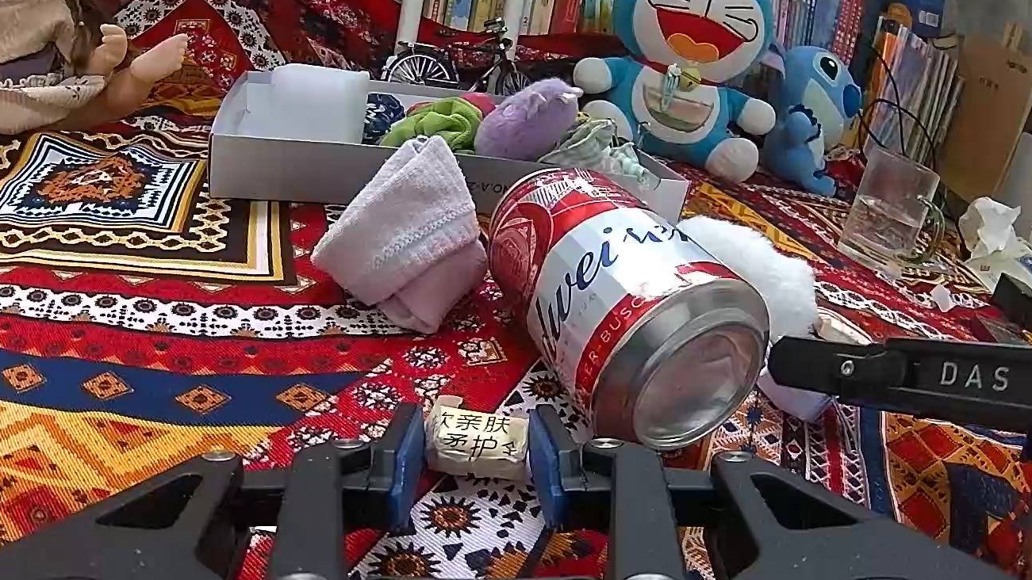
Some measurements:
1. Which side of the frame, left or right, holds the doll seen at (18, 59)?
left
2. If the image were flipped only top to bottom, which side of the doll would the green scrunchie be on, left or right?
right
